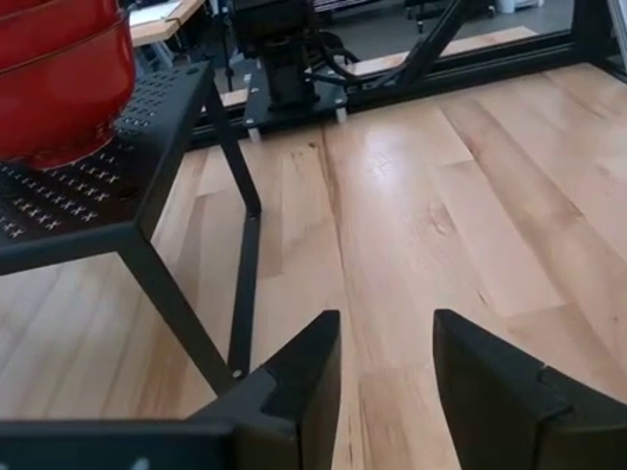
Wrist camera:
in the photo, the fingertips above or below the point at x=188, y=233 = below
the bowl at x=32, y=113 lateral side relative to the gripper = left
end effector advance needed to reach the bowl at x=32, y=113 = 0.112 m
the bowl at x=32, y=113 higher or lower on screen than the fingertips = higher
